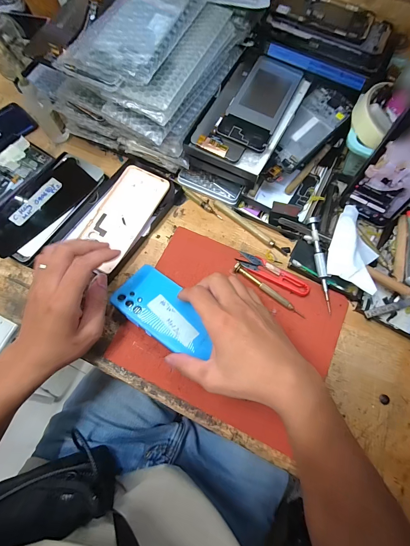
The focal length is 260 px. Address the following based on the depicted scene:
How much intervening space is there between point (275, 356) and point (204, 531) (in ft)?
0.743

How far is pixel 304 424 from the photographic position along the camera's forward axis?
0.722 ft

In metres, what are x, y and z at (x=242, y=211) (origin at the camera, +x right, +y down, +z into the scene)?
(0.055, -0.089, 0.384)

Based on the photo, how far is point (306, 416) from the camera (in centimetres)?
22.0

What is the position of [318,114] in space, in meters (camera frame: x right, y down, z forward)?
(0.161, -0.226, 0.375)

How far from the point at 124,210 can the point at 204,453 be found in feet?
1.352

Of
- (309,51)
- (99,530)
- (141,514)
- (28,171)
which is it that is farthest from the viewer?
(28,171)

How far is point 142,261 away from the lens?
37.0 cm

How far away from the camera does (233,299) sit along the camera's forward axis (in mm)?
268

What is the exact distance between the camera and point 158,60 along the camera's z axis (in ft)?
0.905

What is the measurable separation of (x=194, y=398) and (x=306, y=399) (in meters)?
0.139

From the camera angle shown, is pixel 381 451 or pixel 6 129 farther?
pixel 6 129

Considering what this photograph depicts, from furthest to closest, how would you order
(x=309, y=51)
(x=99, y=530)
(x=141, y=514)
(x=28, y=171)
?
1. (x=28, y=171)
2. (x=309, y=51)
3. (x=141, y=514)
4. (x=99, y=530)

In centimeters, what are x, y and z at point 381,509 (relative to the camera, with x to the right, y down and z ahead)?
(15.4, 20.7, 23.0)

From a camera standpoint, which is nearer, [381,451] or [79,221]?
[381,451]

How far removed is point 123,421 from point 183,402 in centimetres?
14.9

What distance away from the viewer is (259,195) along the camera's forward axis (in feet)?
1.237

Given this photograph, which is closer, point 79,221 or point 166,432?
point 79,221

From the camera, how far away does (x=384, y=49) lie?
1.088ft

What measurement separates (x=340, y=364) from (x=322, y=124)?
323 mm

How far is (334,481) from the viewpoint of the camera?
0.717 feet

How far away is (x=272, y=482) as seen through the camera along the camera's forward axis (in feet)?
1.351
